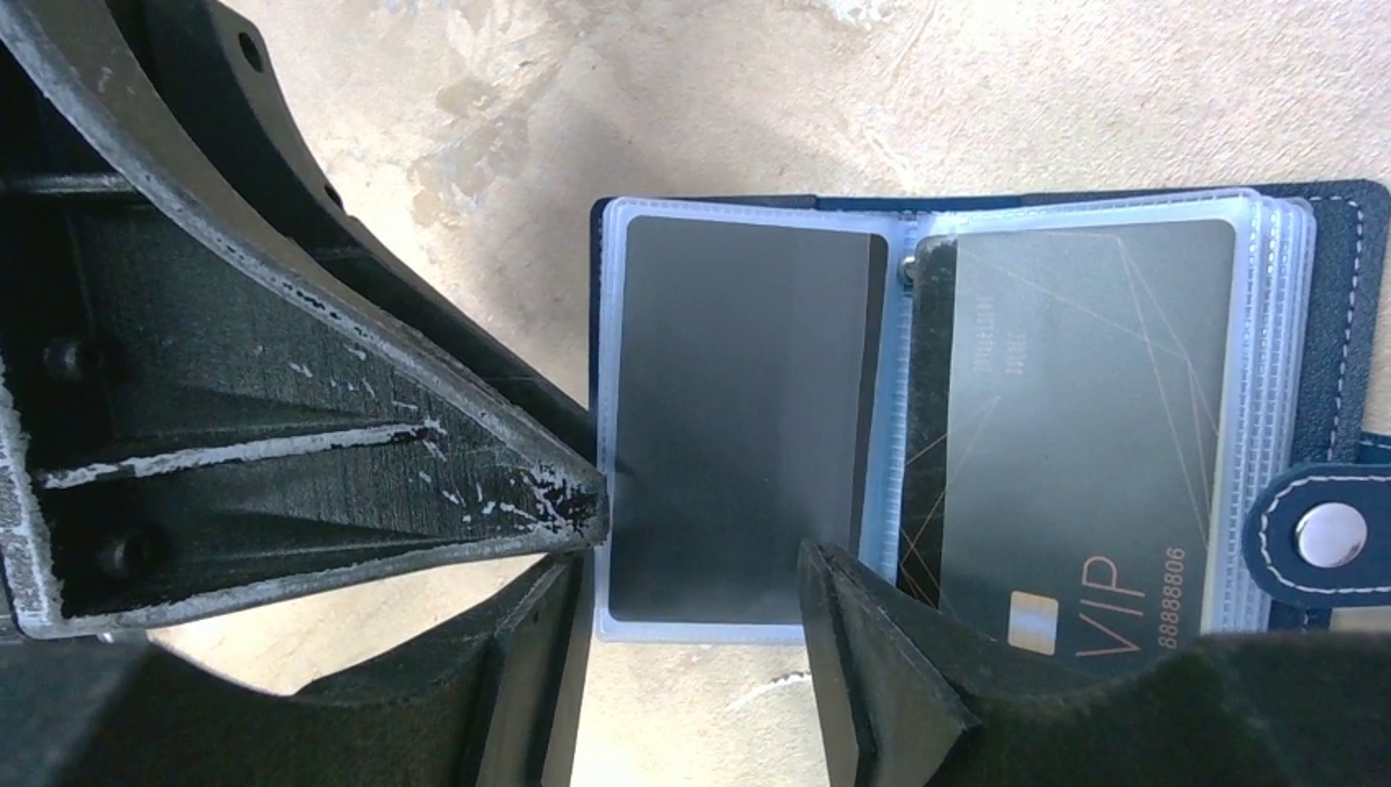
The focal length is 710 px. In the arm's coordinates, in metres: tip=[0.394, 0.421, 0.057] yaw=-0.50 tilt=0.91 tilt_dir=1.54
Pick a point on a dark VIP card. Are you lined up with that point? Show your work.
Dark VIP card: pixel (1070, 318)
Spot straight below the gripper: (716, 523)
Gap right in the picture ≈ 0.068 m
Gap up in the picture ≈ 0.042 m
Picture right, in the arm's axes = (cos(yaw), sin(yaw)) = (cos(-0.50), sin(-0.50)) = (0.878, -0.479)
Picture up, in the arm's axes = (-sin(yaw), cos(yaw)) = (0.479, 0.878)
Move = gap right × picture right + gap up × picture up = 0.068 × (0.878, -0.479) + 0.042 × (0.479, 0.878) = (0.080, 0.004) m
New position = tip + move = (0.394, 0.421) + (0.080, 0.004) = (0.474, 0.425) m
Distance to move = √(0.080² + 0.004²) = 0.080 m
Lined up (within 0.02 m)? 0.080 ≥ 0.02, so no
